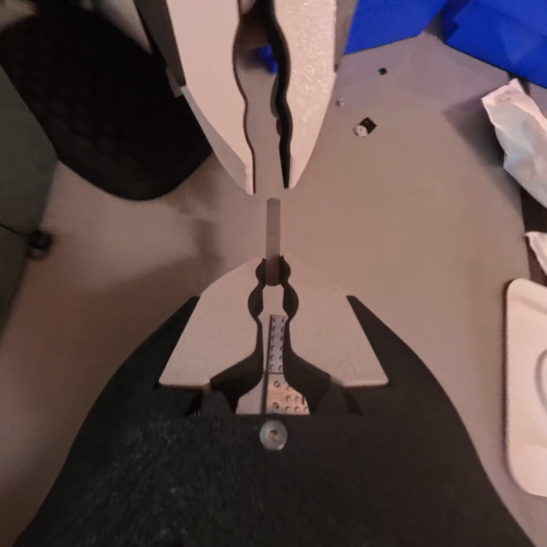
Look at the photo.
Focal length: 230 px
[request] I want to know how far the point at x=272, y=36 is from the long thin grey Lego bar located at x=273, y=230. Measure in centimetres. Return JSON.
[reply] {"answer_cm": 8.6}
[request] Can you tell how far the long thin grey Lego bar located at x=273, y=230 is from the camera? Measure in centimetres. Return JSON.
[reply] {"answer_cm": 12.8}
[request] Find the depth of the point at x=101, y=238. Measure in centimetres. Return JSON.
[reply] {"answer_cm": 18.9}
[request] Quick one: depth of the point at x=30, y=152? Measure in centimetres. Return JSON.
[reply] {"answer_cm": 16.8}
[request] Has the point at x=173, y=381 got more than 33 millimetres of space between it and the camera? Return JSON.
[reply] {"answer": true}
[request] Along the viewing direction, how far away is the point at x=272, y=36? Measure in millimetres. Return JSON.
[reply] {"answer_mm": 102}
